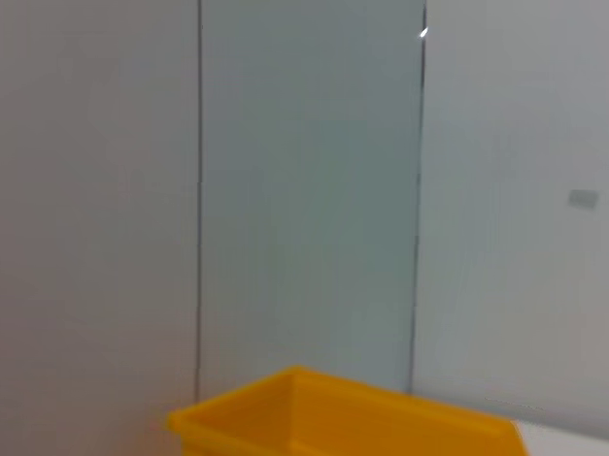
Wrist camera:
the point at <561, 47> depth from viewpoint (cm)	70.9
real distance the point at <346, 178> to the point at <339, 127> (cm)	5.6
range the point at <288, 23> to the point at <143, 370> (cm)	33.4
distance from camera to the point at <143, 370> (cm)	43.0
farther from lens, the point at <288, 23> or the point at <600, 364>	point at <600, 364>
